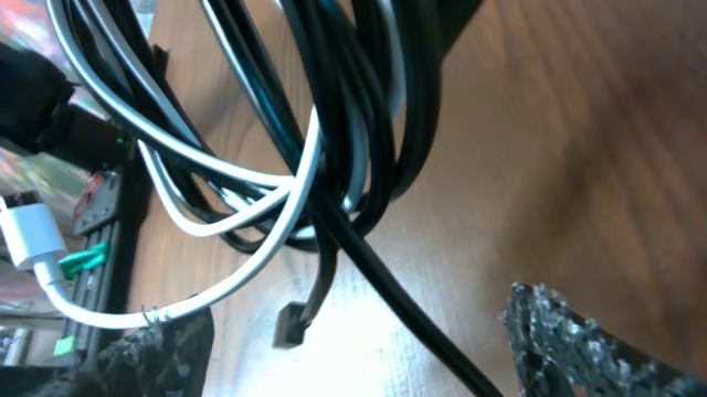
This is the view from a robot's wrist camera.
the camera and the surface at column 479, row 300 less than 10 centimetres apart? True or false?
False
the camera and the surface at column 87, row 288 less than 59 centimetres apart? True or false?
True
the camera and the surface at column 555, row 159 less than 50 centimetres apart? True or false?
True
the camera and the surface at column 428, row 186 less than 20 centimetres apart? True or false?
False
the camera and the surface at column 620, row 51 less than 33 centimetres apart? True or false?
True
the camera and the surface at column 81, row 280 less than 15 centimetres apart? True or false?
False
